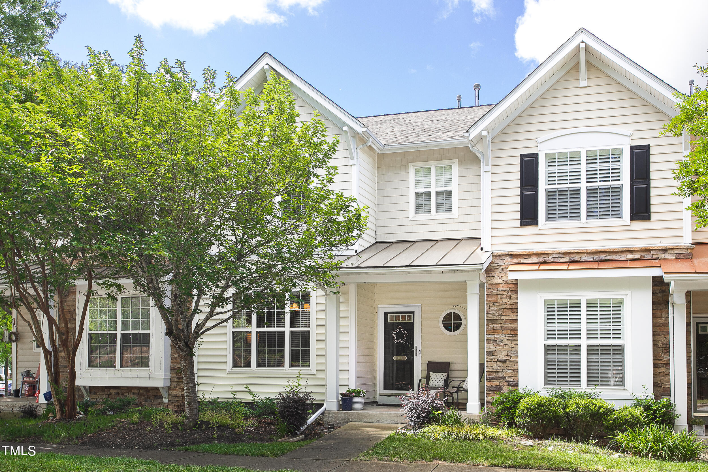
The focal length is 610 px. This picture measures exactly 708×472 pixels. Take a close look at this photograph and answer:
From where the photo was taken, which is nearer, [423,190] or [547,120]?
[547,120]

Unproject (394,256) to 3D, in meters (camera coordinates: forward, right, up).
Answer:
(12.54, 0.82, -0.42)

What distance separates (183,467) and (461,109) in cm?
1255

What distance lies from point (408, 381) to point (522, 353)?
11.0 ft

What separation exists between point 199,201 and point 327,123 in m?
4.49

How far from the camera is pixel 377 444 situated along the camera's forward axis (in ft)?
31.6

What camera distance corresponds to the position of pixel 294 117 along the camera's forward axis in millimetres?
10539

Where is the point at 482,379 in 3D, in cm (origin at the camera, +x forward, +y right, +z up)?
(1324, 277, -310)

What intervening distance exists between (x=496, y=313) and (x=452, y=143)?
12.9 ft

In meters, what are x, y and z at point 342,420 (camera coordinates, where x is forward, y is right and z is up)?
(11.84, -0.23, -3.56)

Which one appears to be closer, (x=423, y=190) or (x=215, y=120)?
(x=215, y=120)

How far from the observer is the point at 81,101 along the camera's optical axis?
956 cm

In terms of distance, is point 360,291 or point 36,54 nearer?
point 360,291

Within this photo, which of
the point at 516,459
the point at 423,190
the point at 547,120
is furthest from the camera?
the point at 423,190

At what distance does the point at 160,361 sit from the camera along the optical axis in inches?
544

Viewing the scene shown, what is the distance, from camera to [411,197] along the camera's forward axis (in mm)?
14086

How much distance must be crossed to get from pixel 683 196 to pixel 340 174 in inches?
261

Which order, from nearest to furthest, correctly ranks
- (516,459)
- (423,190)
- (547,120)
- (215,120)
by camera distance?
1. (516,459)
2. (215,120)
3. (547,120)
4. (423,190)

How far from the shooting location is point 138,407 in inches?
540

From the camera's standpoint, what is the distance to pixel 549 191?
11750mm

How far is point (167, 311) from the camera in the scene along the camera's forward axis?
34.1ft

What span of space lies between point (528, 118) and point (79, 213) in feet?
27.1

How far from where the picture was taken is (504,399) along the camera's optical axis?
35.6 feet
